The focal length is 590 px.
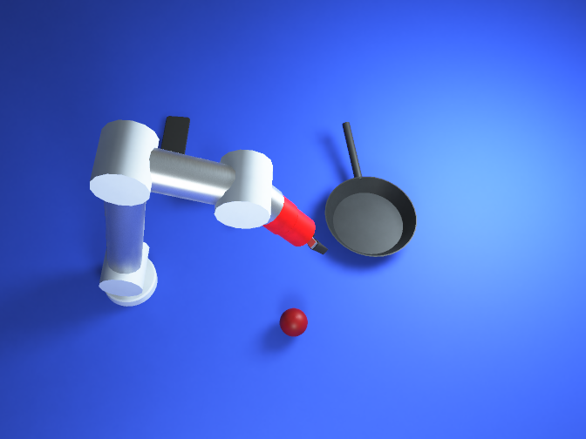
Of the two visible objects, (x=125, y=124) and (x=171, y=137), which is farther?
(x=171, y=137)

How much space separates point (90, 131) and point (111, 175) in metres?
0.809

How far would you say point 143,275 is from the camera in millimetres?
1353

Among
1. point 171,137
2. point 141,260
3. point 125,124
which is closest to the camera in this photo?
point 125,124

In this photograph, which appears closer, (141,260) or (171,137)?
(141,260)

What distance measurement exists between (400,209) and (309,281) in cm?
32.7

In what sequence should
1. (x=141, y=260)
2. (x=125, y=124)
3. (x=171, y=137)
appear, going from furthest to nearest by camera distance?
1. (x=171, y=137)
2. (x=141, y=260)
3. (x=125, y=124)

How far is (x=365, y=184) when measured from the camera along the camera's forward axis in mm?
1610

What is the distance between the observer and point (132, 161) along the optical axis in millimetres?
943

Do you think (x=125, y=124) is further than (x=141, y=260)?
No

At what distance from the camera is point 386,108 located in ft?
5.838

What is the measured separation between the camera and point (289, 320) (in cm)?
136.6

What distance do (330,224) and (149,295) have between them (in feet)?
1.629

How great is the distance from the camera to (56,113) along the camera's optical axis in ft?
5.507

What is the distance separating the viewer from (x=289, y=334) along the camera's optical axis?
1376 millimetres

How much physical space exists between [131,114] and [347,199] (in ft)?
2.209

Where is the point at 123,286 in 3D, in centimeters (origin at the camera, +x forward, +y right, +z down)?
(133.0, -38.7, 15.3)

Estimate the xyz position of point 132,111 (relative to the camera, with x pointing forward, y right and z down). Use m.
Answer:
(1.704, -0.470, -0.318)

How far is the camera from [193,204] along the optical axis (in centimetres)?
156.9

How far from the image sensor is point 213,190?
1.019 m

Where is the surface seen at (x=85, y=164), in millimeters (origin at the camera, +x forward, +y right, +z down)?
(1603, -572, -153)

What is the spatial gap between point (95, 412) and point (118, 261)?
0.346 meters

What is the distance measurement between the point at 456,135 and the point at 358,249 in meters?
0.493
